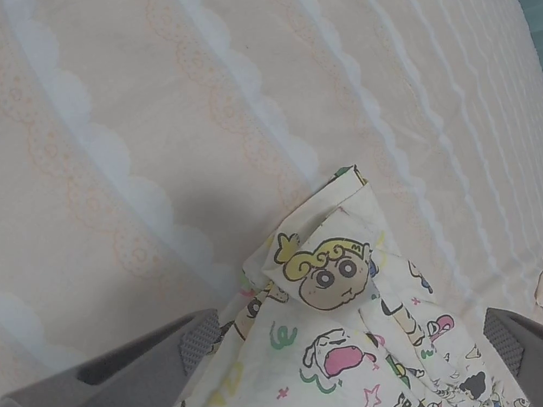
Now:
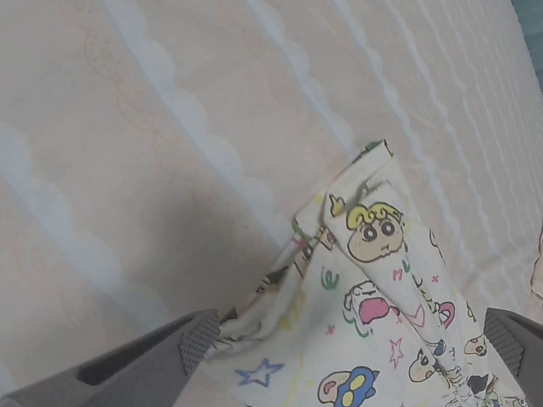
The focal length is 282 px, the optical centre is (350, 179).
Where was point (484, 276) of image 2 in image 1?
[482, 299]
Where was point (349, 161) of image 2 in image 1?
[309, 194]
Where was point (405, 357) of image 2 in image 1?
[383, 403]
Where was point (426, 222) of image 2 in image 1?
[408, 253]
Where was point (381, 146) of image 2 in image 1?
[350, 172]
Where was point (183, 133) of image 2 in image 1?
[100, 178]
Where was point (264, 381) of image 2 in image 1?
out of view
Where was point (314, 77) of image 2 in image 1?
[267, 95]
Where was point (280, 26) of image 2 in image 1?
[225, 36]
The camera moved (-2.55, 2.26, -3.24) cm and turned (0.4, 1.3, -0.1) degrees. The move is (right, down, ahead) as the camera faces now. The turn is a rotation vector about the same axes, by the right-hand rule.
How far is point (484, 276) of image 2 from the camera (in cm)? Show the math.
Match in image 1: (482, 299)
Lens distortion: too large to triangulate
Estimated depth ≈ 36.5 cm
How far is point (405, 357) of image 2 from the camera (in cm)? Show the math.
Match in image 1: (383, 403)
Lens distortion: too large to triangulate
Estimated depth ≈ 21.5 cm
